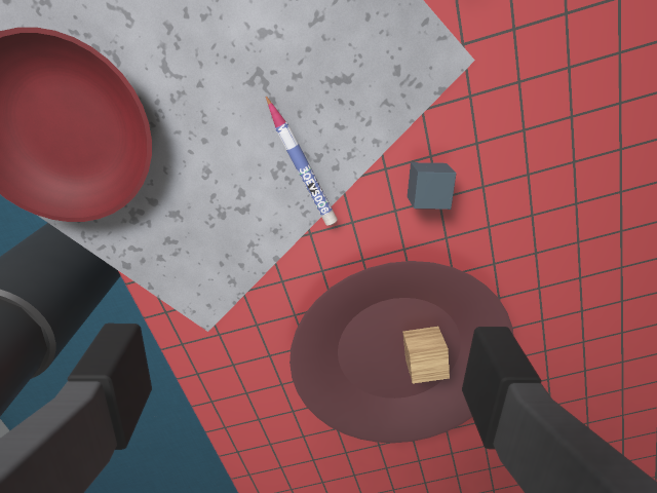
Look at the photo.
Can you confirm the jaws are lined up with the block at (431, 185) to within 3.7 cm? no
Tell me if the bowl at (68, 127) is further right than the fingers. no
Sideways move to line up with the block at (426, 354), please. 8.7 cm right
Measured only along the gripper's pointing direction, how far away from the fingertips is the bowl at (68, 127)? 20.4 cm
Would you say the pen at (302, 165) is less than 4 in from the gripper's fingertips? no
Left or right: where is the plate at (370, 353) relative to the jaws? right
